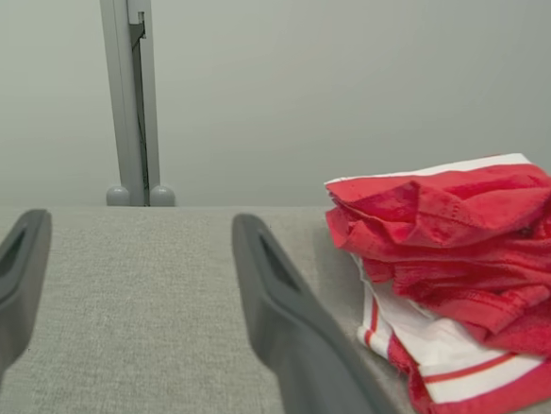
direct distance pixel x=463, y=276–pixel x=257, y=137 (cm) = 45.7
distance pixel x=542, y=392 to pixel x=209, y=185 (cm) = 53.1
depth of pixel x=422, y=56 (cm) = 67.5
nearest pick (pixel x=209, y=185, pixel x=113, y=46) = pixel x=113, y=46
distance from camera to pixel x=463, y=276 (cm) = 28.4
